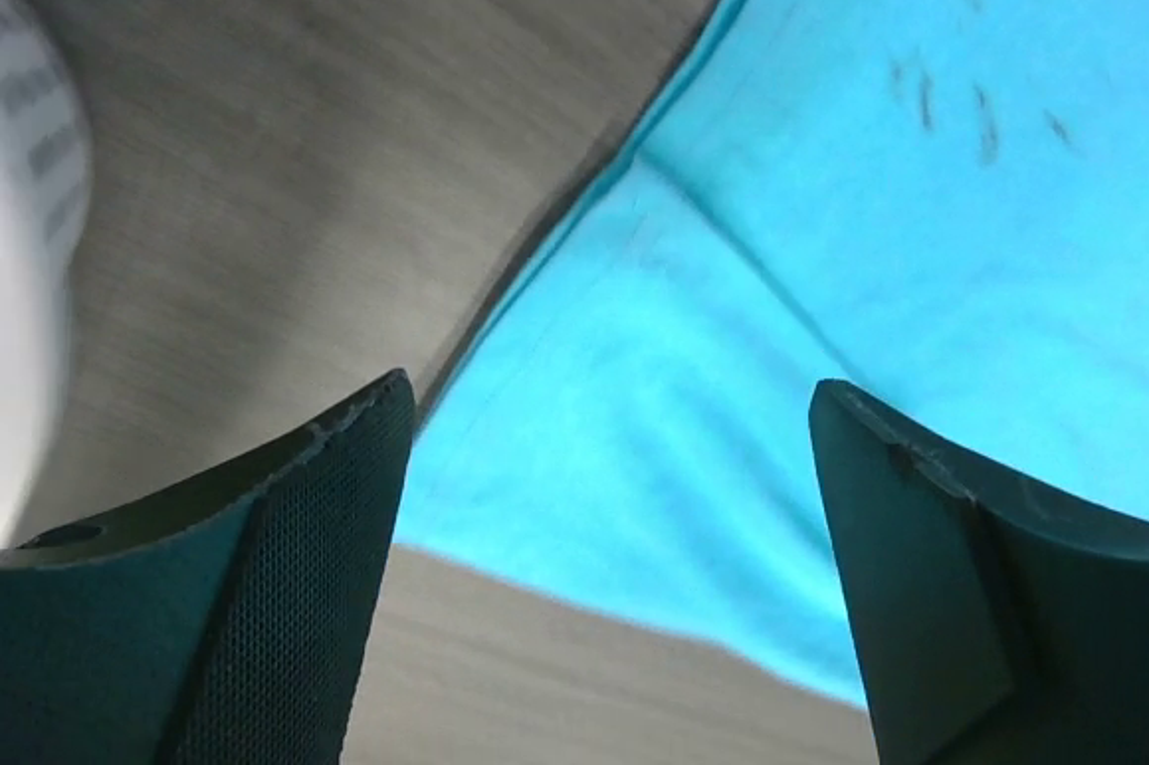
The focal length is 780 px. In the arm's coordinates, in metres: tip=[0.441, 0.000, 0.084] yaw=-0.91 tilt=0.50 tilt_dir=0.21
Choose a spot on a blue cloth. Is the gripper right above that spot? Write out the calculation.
Blue cloth: at (947, 161)
Spot straight below the gripper: (561, 254)
Offset right in the picture ≈ 0.113 m
Offset up in the picture ≈ 0.020 m
Picture right, in the arm's axes = (cos(yaw), sin(yaw)) = (cos(-0.91), sin(-0.91)) = (0.614, -0.790)
Picture up, in the arm's axes = (-sin(yaw), cos(yaw)) = (0.790, 0.614)
Move = offset right × picture right + offset up × picture up = 0.113 × (0.614, -0.790) + 0.020 × (0.790, 0.614) = (0.085, -0.077) m
Goal = tip + move = (0.441, 0.000) + (0.085, -0.077) = (0.526, -0.077) m
Length of the move = √(0.085² + (-0.077)²) = 0.115 m
Lined up (within 0.02 m)? 0.115 ≥ 0.02, so no
